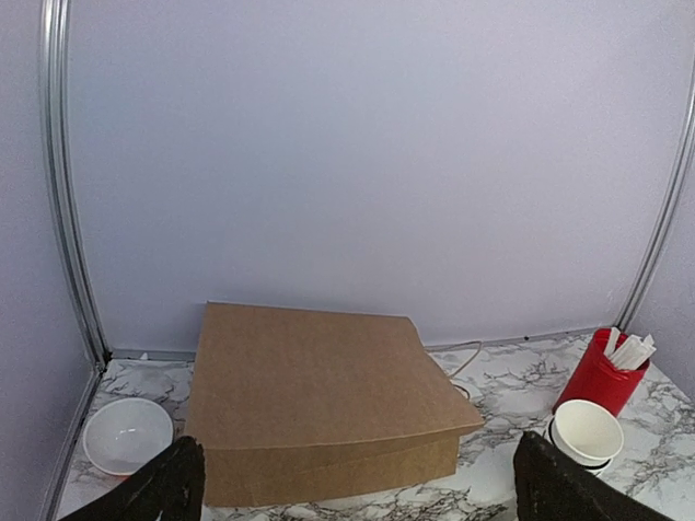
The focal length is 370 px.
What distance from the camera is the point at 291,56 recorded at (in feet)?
1.409

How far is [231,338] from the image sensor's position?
0.449 meters

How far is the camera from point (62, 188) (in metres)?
0.427

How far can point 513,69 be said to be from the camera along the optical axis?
18.88 inches

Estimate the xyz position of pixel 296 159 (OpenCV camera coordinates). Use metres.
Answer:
(-0.071, -0.139, 0.492)

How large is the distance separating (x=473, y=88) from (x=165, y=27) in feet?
1.441

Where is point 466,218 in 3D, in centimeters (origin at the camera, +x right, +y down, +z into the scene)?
(19.4, -6.9, 57.8)

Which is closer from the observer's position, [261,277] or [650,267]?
[261,277]

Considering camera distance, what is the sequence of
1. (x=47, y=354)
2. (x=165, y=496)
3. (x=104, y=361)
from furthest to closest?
(x=104, y=361) → (x=47, y=354) → (x=165, y=496)

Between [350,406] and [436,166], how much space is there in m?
0.360

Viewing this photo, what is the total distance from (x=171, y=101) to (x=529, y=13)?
544mm

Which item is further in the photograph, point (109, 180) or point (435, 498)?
point (109, 180)

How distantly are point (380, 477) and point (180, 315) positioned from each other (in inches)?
15.66

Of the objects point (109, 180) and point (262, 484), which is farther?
point (109, 180)

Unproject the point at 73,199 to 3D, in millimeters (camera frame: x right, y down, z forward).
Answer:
(-411, -93, 446)

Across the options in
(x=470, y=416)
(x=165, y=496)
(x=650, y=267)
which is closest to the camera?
(x=165, y=496)

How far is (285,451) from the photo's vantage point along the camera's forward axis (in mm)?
307

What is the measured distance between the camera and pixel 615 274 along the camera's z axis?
71.7cm

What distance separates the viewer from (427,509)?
36.3 centimetres

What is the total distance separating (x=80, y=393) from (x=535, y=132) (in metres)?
0.858

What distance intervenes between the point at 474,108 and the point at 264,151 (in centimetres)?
31.3

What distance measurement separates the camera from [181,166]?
464 millimetres

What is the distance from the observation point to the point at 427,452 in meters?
0.383
